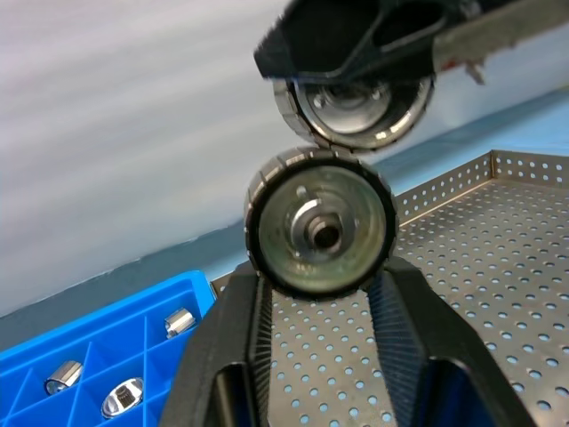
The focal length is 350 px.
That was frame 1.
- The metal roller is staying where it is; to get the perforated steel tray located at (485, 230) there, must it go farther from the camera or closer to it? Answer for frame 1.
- Closer.
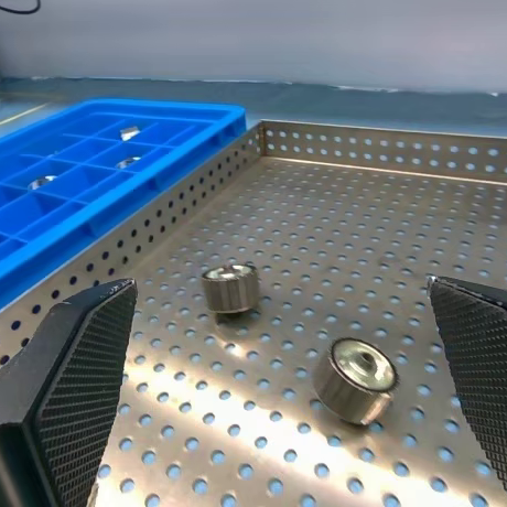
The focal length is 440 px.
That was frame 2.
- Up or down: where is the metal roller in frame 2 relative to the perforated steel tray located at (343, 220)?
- Down.
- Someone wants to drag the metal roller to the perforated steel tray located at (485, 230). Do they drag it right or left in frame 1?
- Right.
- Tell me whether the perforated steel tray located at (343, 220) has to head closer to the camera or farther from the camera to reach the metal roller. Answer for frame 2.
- Closer.
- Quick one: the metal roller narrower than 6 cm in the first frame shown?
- Yep.
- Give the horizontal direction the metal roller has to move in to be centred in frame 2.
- Left.
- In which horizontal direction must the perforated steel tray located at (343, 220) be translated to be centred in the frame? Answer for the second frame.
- Left.
